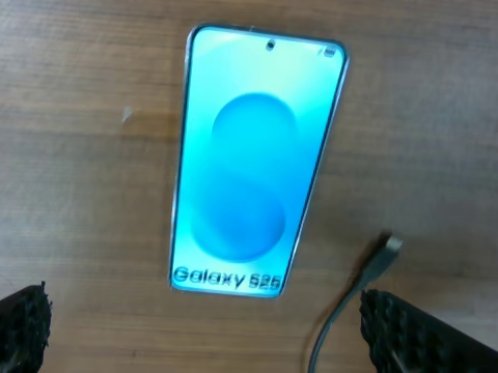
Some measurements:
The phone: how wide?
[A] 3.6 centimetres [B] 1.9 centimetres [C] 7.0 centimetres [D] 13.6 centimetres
[C] 7.0 centimetres
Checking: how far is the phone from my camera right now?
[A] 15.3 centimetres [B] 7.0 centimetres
[A] 15.3 centimetres
